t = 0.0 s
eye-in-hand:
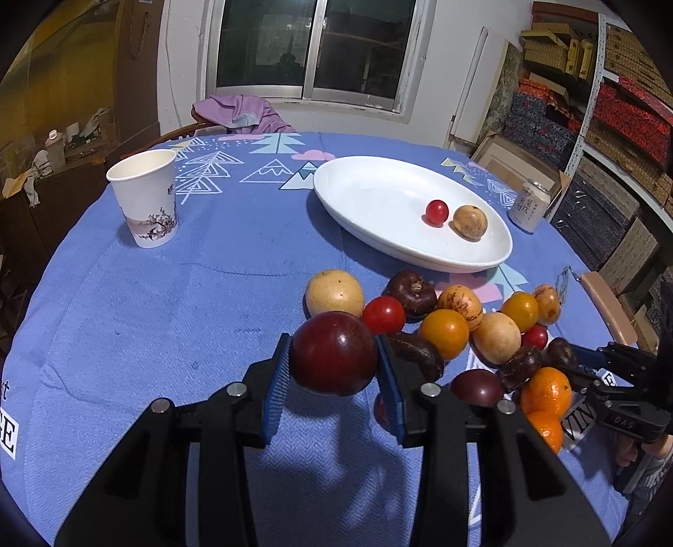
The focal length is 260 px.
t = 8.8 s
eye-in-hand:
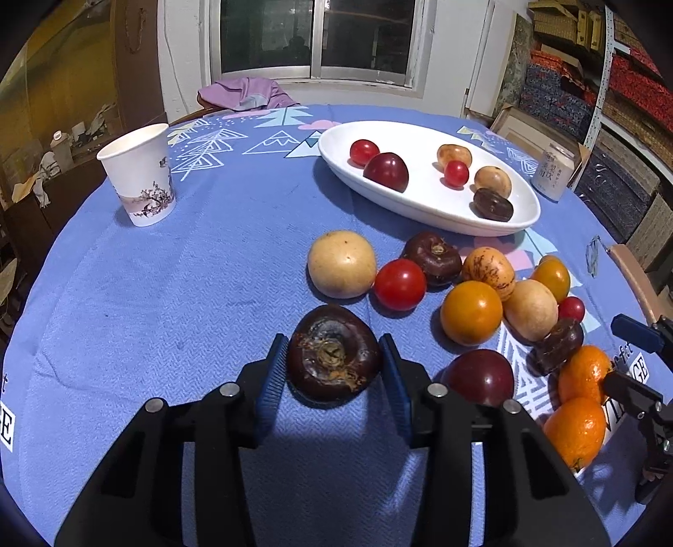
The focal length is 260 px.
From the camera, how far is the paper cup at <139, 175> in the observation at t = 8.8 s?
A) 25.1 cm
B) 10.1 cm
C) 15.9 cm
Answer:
C) 15.9 cm
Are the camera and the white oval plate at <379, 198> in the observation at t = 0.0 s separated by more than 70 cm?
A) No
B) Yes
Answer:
A) No
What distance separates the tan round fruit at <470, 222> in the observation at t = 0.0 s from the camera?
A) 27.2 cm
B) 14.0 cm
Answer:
A) 27.2 cm
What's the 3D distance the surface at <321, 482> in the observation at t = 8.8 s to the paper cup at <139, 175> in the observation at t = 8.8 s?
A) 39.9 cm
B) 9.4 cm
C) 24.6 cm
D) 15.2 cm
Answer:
C) 24.6 cm
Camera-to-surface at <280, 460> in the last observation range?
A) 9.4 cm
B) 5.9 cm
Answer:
A) 9.4 cm
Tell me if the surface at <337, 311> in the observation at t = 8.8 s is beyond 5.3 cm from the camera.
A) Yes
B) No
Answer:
A) Yes
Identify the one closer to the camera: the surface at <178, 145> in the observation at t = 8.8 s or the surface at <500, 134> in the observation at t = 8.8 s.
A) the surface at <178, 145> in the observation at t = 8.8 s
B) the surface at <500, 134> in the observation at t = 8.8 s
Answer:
A) the surface at <178, 145> in the observation at t = 8.8 s
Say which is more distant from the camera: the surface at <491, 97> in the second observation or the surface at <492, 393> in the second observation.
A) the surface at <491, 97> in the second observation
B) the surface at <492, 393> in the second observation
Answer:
A) the surface at <491, 97> in the second observation
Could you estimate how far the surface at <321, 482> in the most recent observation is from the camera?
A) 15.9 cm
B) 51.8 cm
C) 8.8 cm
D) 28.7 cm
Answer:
C) 8.8 cm
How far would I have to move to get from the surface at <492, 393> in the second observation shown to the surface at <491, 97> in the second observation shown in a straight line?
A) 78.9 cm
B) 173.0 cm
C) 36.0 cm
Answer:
B) 173.0 cm
